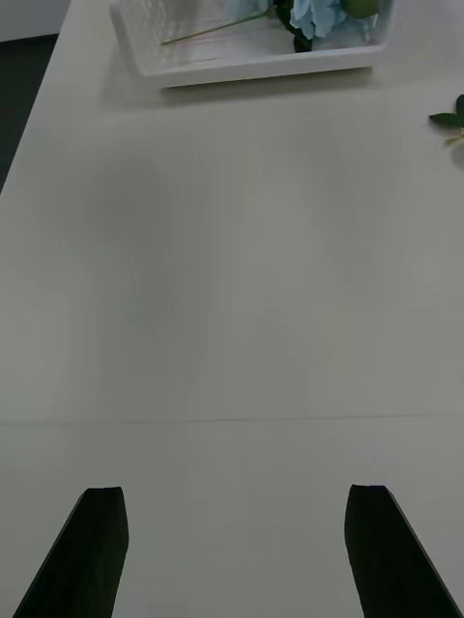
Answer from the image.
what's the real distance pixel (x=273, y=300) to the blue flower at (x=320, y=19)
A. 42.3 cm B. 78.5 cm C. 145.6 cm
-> A. 42.3 cm
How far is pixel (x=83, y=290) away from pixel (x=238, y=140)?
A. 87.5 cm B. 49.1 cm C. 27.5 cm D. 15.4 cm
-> C. 27.5 cm
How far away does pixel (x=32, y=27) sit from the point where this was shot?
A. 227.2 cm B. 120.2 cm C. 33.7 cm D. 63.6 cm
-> A. 227.2 cm
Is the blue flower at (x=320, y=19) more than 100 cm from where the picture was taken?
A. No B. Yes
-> A. No
